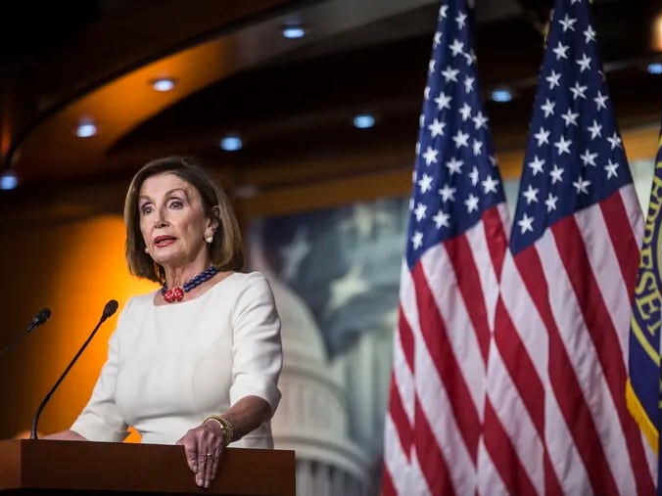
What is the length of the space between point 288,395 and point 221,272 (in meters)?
7.57

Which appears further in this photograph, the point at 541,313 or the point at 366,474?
the point at 366,474

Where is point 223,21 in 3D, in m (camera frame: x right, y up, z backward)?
(-0.44, 0.93, -9.79)

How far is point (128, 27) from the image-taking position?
1065cm

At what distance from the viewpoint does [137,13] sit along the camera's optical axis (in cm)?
1060

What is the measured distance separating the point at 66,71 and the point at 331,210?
2.11m

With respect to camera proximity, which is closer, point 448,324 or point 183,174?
point 183,174

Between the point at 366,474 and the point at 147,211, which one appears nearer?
the point at 147,211

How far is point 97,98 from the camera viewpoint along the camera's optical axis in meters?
11.4

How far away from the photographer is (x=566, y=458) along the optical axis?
7.43 m

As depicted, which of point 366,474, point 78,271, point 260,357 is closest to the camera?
point 260,357

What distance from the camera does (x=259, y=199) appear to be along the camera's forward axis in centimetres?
1358

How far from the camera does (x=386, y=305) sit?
1253cm

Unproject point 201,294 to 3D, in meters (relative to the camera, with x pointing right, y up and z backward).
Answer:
(-0.31, -0.11, -5.62)

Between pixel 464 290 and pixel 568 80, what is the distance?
790mm

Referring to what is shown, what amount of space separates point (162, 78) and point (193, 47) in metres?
0.92

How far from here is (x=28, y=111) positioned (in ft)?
39.6

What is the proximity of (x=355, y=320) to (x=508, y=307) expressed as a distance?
16.2ft

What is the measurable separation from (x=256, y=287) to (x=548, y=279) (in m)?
2.42

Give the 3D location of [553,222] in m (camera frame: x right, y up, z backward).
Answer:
(0.73, 0.08, -7.81)

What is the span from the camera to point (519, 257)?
25.6 feet

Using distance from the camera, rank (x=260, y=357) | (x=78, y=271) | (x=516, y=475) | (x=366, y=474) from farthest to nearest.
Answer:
1. (x=366, y=474)
2. (x=78, y=271)
3. (x=516, y=475)
4. (x=260, y=357)

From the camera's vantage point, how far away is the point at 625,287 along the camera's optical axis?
24.9 ft
